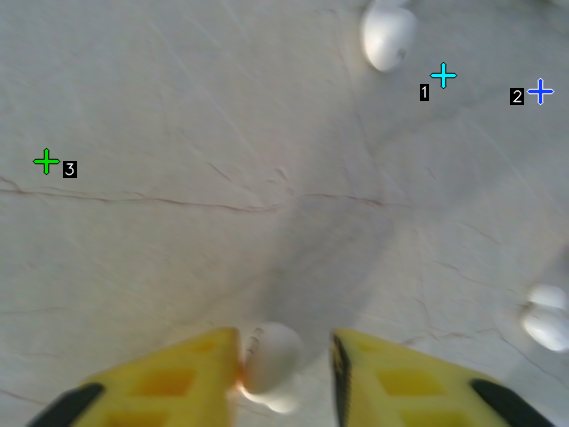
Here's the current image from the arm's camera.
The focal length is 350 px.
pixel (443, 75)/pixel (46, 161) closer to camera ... Pixel (46, 161)
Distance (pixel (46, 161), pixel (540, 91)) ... 169 millimeters
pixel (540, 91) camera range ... 136 millimeters
